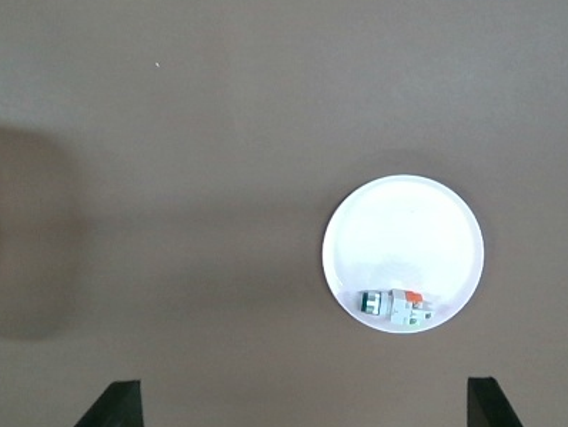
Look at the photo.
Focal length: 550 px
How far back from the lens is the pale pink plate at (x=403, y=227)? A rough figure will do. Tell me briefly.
The pale pink plate at (x=403, y=227) appears at a camera distance of 63 cm.

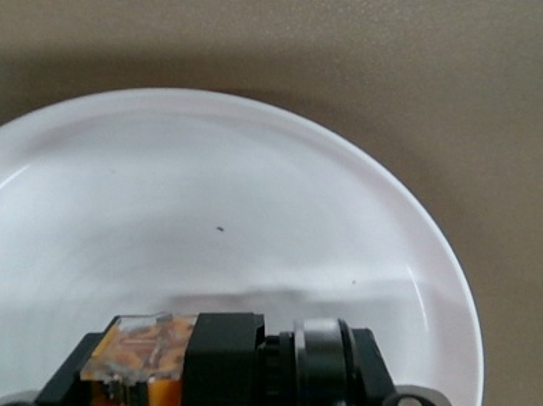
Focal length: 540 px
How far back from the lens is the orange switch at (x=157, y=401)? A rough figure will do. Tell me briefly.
The orange switch at (x=157, y=401) appears at a camera distance of 12 cm.

